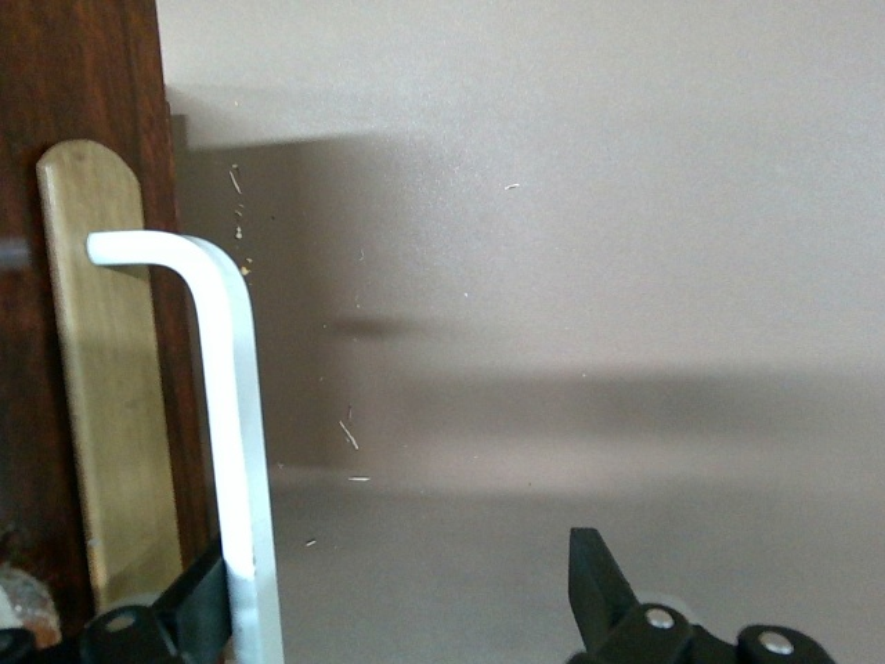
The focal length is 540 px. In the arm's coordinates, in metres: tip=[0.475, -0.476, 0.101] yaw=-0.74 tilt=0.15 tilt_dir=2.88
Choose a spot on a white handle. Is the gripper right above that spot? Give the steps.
White handle: at (213, 277)
Where the gripper would land: (454, 427)
Offset right in the picture ~ -0.036 m
Offset up in the picture ~ 0.082 m
Picture right, in the arm's axes = (cos(yaw), sin(yaw)) = (cos(-0.74), sin(-0.74)) = (0.738, -0.674)
Picture up, in the arm's axes = (-sin(yaw), cos(yaw)) = (0.674, 0.738)
Move = offset right * picture right + offset up * picture up = -0.036 * (0.738, -0.674) + 0.082 * (0.674, 0.738) = (0.029, 0.085) m
Goal = tip + move = (0.475, -0.476) + (0.029, 0.085) = (0.504, -0.391) m
Length of the move = sqrt(0.029**2 + 0.085**2) = 0.090 m
Lined up (within 0.02 m)? 0.090 >= 0.02, so no
